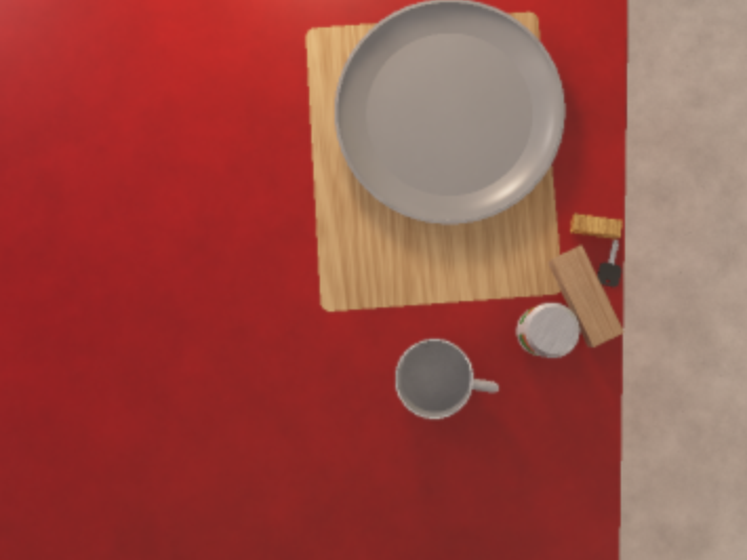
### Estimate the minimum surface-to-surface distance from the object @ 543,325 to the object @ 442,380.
48 millimetres

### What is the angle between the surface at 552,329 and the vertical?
90 deg

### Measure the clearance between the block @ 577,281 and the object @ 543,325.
13 millimetres

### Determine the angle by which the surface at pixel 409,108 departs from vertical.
90 deg

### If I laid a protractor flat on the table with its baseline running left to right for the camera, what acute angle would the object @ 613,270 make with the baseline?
76 deg

